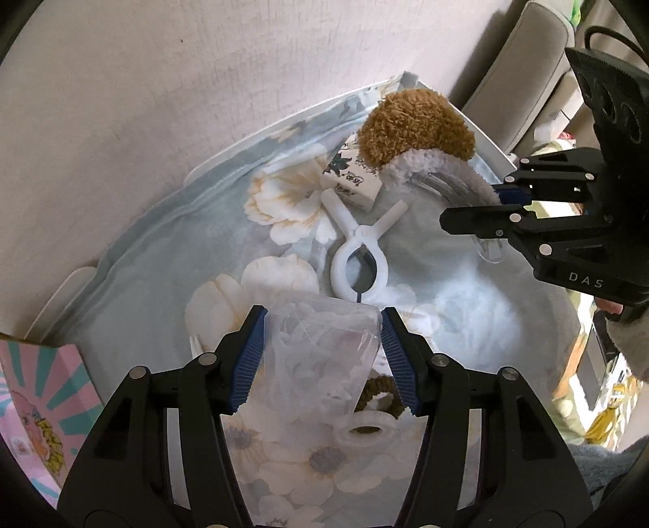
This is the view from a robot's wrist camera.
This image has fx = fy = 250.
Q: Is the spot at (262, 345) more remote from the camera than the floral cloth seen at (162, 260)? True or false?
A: False
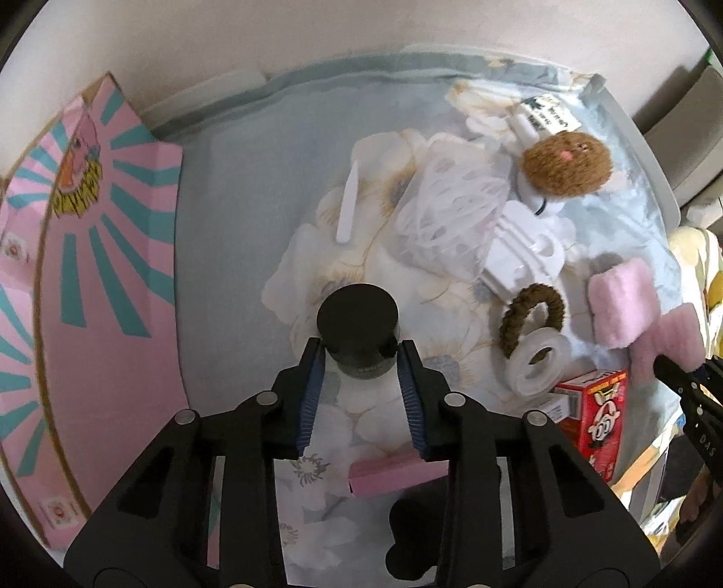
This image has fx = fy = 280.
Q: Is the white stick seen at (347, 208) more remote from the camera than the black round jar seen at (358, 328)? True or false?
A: True
